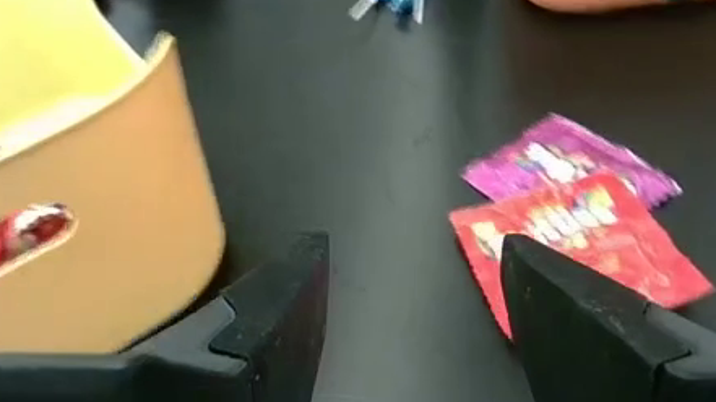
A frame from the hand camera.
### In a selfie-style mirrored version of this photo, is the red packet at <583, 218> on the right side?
No

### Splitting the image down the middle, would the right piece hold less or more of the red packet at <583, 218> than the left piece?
More

